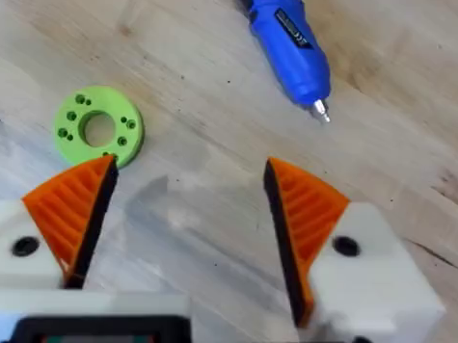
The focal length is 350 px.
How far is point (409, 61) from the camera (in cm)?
38.5
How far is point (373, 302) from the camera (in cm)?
10.9
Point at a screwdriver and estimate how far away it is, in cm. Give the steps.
Pixel: (286, 43)
Edge pixels: (270, 64), (317, 44)
Apparent size = √((317 - 270)² + (64 - 44)²) = 51 px
Physical size ≈ 4.8 cm
Distance from the camera = focal length × physical size / apparent size = 350 × 4.8 / 51 = 32.9 cm
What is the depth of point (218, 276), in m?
0.367
